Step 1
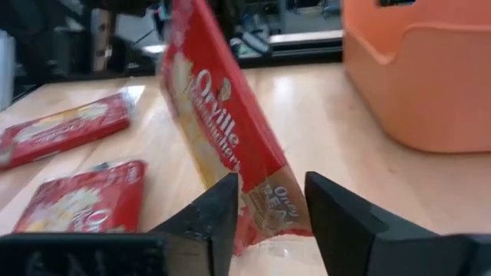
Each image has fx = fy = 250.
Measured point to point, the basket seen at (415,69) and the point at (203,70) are 16.3 cm apart.
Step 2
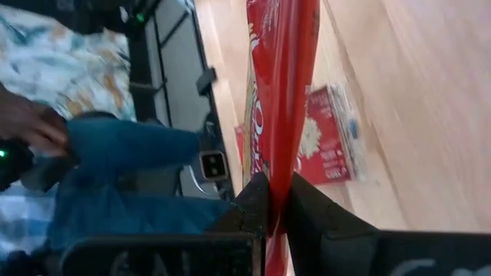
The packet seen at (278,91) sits 8.2 cm from the camera.
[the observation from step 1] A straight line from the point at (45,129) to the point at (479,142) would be 46.7 cm long.
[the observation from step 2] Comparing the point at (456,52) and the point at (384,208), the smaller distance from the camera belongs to the point at (456,52).
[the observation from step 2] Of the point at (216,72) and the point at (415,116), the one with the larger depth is the point at (216,72).
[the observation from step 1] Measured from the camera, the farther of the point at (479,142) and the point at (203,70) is the point at (479,142).
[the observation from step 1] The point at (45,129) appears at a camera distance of 31.5 cm.
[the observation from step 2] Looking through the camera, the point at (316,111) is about 27.7 cm away.
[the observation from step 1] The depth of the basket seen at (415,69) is 19.2 cm.
